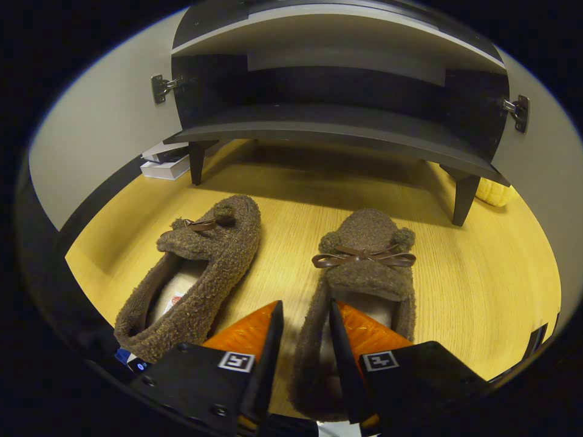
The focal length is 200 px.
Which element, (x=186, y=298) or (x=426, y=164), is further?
(x=426, y=164)

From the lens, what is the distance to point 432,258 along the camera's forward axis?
0.188m

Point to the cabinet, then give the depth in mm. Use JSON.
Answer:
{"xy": [335, 130], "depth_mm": 187}

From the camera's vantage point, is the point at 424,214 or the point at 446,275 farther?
the point at 424,214

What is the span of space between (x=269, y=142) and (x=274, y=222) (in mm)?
309

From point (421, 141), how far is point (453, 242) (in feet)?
0.535

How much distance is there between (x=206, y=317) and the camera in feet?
0.397

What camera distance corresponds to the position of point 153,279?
0.136 m

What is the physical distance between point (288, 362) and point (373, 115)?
0.394m

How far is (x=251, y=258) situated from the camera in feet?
0.593

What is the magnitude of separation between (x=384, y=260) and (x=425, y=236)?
14.6cm

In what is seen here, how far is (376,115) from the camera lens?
0.875 feet

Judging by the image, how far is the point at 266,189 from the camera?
30.1cm

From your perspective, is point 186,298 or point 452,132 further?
point 452,132

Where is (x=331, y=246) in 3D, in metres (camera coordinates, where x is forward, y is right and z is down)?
(0.141, 0.029, 0.023)

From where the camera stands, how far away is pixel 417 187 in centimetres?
29.8

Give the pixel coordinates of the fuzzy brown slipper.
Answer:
[192,279]

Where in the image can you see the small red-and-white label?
(176, 299)

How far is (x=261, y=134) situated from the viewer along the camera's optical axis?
203 millimetres

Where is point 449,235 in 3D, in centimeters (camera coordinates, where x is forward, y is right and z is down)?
(21.1, 22.5, 2.7)
